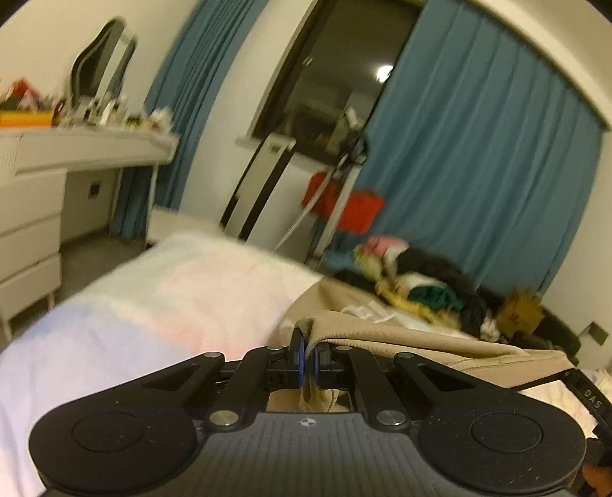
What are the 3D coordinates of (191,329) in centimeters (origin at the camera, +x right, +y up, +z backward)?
(-15.6, -8.1, -34.7)

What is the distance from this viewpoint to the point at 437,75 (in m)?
1.248

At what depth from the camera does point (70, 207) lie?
114.4cm

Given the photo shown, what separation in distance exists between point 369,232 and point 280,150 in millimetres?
728

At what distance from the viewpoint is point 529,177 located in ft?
4.381

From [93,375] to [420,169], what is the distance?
1.632 m

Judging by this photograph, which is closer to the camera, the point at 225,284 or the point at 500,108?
the point at 225,284

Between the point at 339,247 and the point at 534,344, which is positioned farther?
the point at 339,247

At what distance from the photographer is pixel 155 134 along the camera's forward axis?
1179 millimetres

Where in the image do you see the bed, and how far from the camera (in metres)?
(172, 290), 0.396 metres

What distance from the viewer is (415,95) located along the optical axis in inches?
51.44

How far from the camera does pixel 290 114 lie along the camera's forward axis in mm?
1622

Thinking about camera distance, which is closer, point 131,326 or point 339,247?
point 131,326

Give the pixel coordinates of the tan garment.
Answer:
[402,337]

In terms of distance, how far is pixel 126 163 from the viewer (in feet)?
3.478

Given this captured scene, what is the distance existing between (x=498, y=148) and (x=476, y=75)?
480 millimetres

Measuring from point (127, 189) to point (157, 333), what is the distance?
162.6cm

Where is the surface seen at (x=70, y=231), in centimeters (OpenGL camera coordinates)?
(-139.3, 21.0, -122.1)

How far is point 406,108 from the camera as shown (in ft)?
4.396
